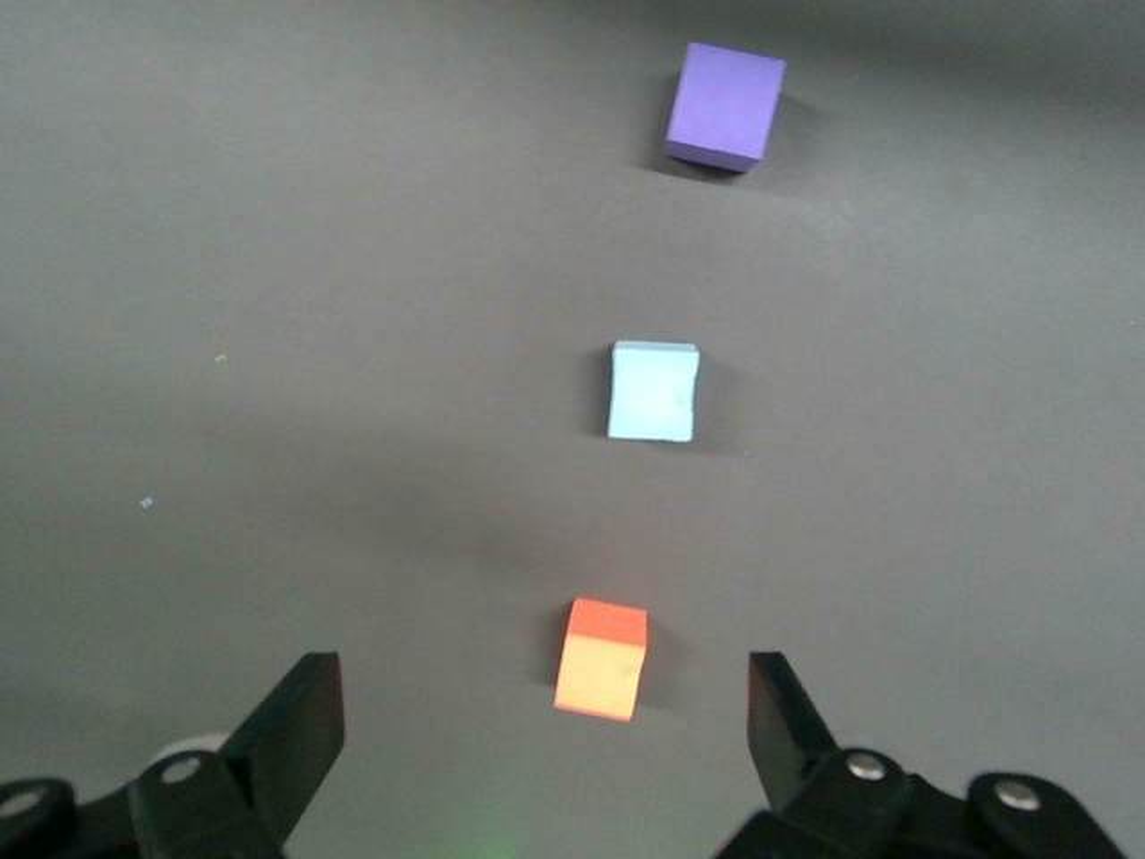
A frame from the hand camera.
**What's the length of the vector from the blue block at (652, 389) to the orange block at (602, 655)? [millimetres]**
Roughly 205mm in a straight line.

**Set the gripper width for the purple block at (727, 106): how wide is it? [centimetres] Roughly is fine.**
Something like 6cm.

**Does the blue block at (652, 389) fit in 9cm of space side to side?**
Yes

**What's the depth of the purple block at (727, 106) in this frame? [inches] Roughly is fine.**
It's 17in away.

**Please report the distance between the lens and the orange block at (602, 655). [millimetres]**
I'd estimate 523mm.

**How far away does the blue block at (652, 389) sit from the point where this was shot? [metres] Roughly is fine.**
Roughly 0.49m.

